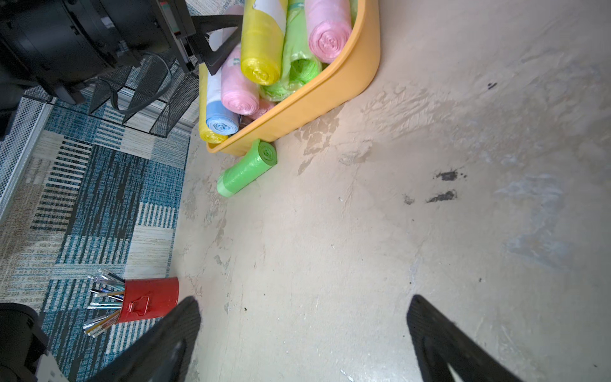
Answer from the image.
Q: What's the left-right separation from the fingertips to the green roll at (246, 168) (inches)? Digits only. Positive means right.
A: -3.9
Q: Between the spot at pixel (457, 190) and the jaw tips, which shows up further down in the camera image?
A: the jaw tips
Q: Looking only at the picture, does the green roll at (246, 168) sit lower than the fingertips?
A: no
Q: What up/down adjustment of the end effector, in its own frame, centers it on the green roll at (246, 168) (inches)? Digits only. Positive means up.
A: -1.9
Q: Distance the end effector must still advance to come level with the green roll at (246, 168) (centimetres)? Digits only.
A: 28.7
